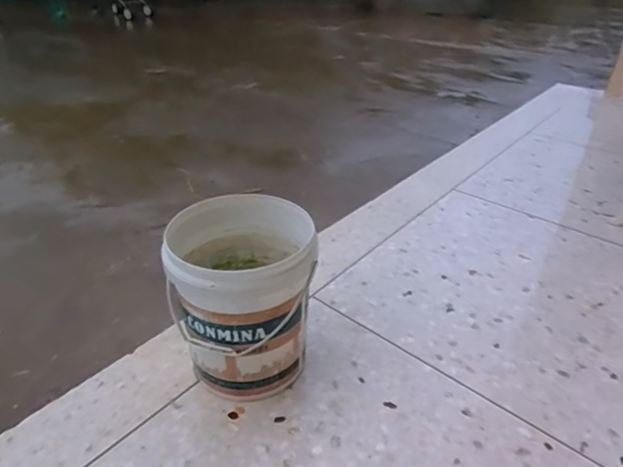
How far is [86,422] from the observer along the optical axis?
0.989m

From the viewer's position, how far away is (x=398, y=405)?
1019 mm

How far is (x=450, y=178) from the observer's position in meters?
2.027

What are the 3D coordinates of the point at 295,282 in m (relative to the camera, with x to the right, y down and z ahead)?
(-0.030, 0.094, 0.893)

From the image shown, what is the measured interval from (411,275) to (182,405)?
75.4 centimetres

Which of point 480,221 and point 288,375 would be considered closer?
point 288,375

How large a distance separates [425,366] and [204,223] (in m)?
0.620

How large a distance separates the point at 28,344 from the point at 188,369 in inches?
18.72

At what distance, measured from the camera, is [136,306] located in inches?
54.74

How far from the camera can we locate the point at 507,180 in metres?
2.062

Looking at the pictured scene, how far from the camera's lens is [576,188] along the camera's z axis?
202.1cm

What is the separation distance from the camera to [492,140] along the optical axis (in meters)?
2.421

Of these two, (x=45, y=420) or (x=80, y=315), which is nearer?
(x=45, y=420)

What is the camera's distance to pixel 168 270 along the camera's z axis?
2.862ft

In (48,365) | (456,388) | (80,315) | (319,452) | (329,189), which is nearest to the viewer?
(319,452)

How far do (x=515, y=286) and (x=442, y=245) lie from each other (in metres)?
0.268

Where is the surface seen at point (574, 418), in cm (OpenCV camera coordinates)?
(57.1, 40.1, 101.2)

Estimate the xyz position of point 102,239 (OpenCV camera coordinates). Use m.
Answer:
(-0.781, 0.021, 1.745)

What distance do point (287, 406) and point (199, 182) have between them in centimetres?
131.8

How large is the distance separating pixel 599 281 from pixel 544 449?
0.696m

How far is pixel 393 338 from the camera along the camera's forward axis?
47.12 inches

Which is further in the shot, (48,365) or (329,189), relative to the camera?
(329,189)

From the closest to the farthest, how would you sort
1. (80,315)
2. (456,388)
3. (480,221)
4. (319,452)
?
(319,452) < (456,388) < (80,315) < (480,221)
